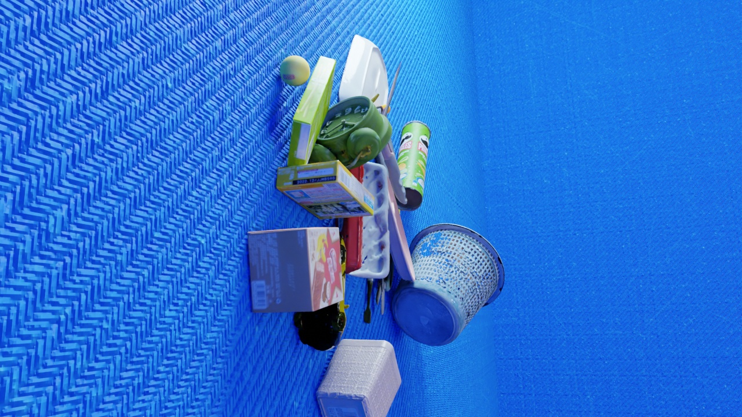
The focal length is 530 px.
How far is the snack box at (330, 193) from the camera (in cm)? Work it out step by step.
Edges: (282, 193), (363, 186)
True size ≈ 11.1 cm
Size in pixels = √((363 − 282)² + (193 − 186)²) = 81 px
Distance from the camera = focal length × true size ÷ size in pixels = 530 × 11.1 ÷ 81 = 72.6 cm
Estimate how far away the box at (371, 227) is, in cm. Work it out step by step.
Edges: (383, 165), (366, 278)
True size ≈ 18.3 cm
Size in pixels = √((383 − 366)² + (278 − 165)²) = 114 px
Distance from the camera = focal length × true size ÷ size in pixels = 530 × 18.3 ÷ 114 = 85.1 cm
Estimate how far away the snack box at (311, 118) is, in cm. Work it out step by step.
Edges: (330, 58), (291, 166)
True size ≈ 15.8 cm
Size in pixels = √((330 − 291)² + (166 − 58)²) = 115 px
Distance from the camera = focal length × true size ÷ size in pixels = 530 × 15.8 ÷ 115 = 72.8 cm
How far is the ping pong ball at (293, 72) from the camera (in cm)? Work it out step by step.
Edges: (294, 55), (294, 86)
True size ≈ 4.2 cm
Size in pixels = 86 − 55 = 31 px
Distance from the camera = focal length × true size ÷ size in pixels = 530 × 4.2 ÷ 31 = 71.8 cm
